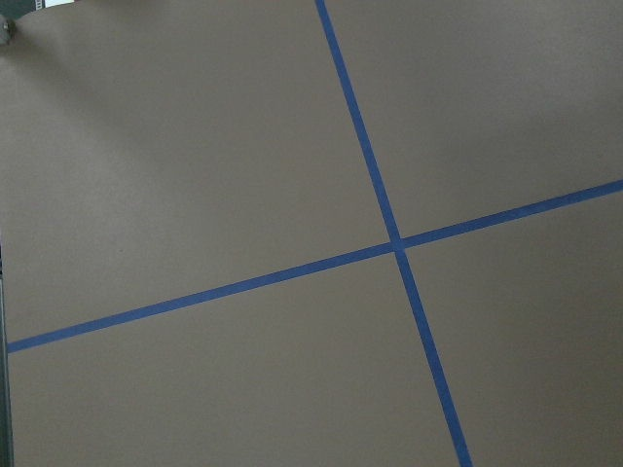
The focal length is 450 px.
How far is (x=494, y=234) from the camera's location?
1.366ft

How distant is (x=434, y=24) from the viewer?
1.577ft

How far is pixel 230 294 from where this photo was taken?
0.432m

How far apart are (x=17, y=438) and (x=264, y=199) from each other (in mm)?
323

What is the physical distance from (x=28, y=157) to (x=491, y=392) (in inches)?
20.79

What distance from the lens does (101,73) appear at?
51.8 cm

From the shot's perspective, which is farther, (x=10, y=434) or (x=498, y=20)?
(x=498, y=20)

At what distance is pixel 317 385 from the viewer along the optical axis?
402 mm

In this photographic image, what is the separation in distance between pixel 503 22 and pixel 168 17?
37.2 cm

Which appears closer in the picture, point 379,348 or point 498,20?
point 379,348

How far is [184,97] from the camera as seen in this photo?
0.496 m

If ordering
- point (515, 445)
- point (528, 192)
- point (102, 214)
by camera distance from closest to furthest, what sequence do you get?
point (515, 445)
point (528, 192)
point (102, 214)

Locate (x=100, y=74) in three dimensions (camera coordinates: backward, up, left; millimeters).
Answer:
(-518, 186, 242)

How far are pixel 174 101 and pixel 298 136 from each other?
0.146 metres

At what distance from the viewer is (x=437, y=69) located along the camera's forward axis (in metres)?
0.467

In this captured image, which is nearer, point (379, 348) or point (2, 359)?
point (379, 348)

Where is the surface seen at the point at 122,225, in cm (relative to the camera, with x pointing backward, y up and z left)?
(-46.4, 1.1, 19.5)

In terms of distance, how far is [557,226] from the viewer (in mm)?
411

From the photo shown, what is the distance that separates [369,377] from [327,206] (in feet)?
0.537

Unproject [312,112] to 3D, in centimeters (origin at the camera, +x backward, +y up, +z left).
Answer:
(-47.2, 12.9, -0.1)

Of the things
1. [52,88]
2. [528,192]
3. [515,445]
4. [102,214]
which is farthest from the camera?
[52,88]

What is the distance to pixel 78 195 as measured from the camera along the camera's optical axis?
480mm

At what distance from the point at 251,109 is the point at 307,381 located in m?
0.283
